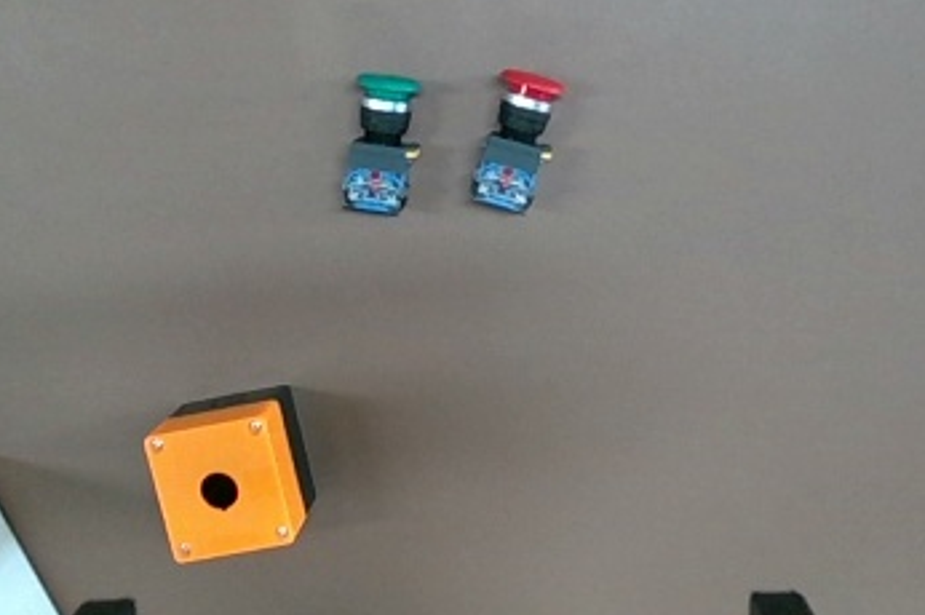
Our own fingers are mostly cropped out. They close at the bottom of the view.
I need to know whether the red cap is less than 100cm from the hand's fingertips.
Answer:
yep
